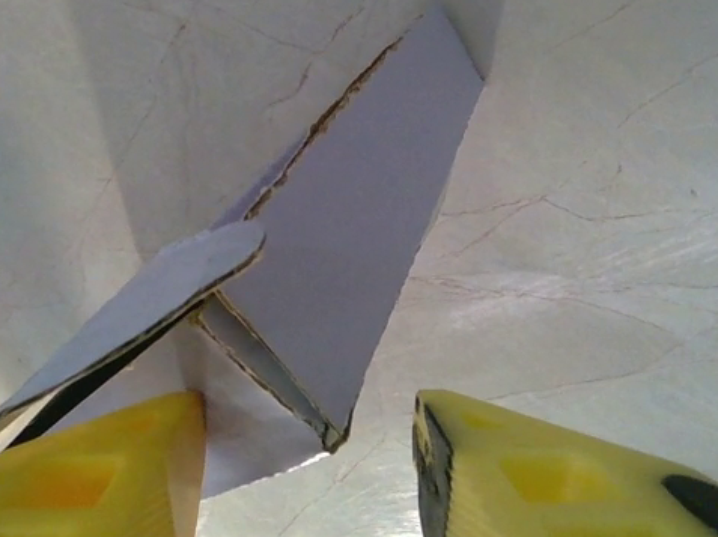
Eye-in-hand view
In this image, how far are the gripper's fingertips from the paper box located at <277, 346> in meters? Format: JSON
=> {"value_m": 0.019}
